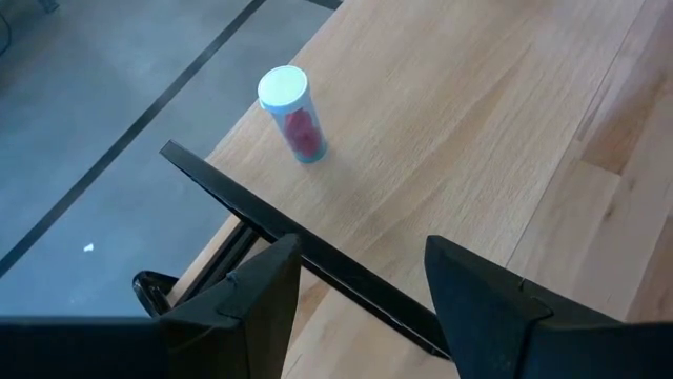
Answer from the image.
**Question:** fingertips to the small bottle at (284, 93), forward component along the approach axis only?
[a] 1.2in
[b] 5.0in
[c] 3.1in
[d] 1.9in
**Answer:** [c] 3.1in

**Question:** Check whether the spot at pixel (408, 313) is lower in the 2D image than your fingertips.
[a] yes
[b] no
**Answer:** [a] yes

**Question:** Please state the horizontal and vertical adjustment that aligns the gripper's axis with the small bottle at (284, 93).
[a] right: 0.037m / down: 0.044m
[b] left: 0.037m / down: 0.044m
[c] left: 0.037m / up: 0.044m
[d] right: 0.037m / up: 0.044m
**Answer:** [c] left: 0.037m / up: 0.044m

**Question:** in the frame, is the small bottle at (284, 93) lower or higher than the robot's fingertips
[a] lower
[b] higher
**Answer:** [b] higher

